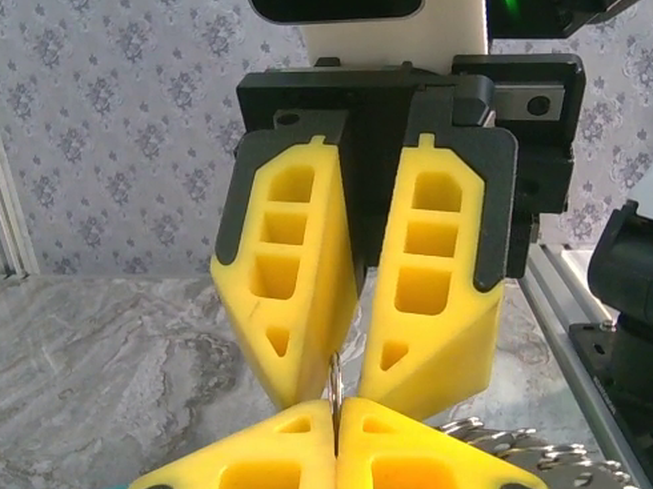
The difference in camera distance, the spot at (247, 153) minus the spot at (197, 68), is -53.1 cm.
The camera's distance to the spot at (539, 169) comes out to 14.6 cm.
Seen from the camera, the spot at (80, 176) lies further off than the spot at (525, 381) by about 29.8 cm.
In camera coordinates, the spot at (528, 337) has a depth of 50.8 cm.
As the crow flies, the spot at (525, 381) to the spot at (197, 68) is 52.4 cm.
